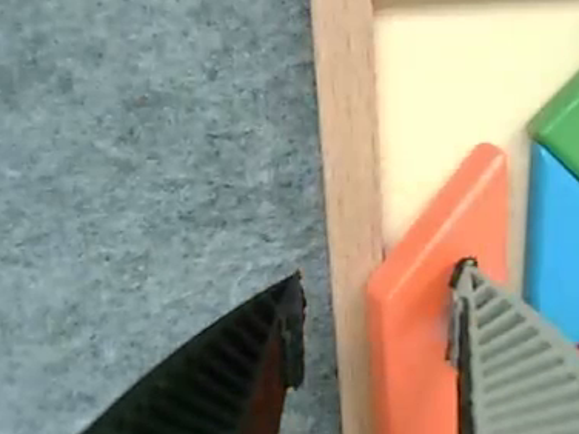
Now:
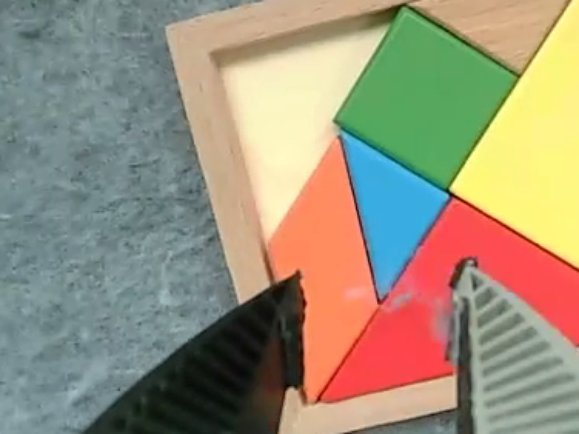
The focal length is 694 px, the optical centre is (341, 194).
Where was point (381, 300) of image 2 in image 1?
hidden
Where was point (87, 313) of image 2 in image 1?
[114, 321]
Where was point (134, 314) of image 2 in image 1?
[181, 334]
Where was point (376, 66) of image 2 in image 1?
out of view
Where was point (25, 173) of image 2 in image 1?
[47, 115]
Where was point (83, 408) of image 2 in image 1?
out of view
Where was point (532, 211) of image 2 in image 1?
out of view
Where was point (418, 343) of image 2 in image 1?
out of view
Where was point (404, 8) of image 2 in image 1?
out of view
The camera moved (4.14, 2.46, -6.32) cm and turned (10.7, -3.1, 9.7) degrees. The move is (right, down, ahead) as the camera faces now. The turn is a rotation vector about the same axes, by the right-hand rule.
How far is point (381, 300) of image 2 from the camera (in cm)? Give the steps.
Match in image 1: hidden, so can't triangulate
Depth by eye ≈ 18.8 cm
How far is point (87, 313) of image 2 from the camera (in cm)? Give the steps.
Match in image 1: (114, 321)
Lens distortion: small
Corrected for the turn = (114, 321) rotated by (-10.7, 3.1, -9.7) degrees = (180, 493)
Shift in y = 493 - 313 = 180 px
Pixels from centre = 493 - 194 = 299 px
Depth = (focal length × move down - pixels from centre × move ahead) / shift = (694 × 2.46 - 299 × (-6.32)) / 180 = (1707.24 - (-1889.68)) / 180 = 3596.92 / 180 = 20.0 cm
